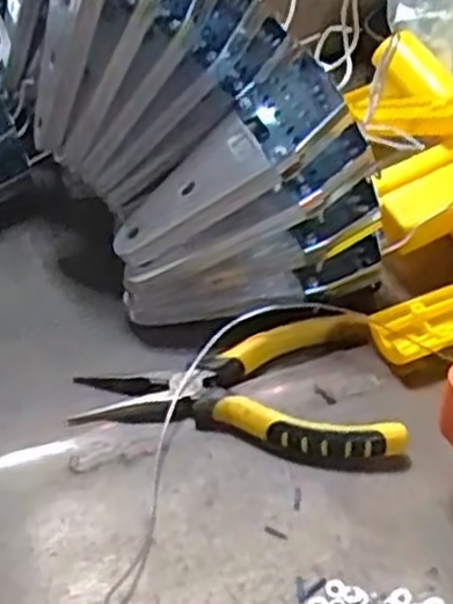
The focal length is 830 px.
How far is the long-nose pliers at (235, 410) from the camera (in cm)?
40.0
